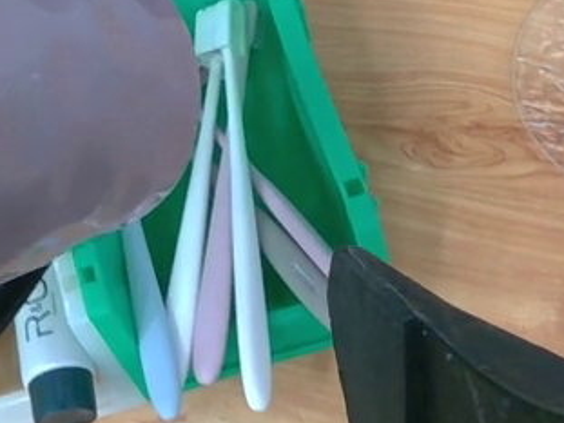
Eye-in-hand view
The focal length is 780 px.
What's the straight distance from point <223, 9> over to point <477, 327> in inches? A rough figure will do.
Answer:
Approx. 11 inches
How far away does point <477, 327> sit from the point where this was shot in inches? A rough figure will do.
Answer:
Approx. 4 inches
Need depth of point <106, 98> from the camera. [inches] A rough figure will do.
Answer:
Approx. 7 inches
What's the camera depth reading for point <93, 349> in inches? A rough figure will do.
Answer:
Approx. 13 inches
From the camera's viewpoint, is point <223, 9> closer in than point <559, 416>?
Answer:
No
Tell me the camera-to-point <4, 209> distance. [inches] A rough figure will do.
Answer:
Approx. 6 inches
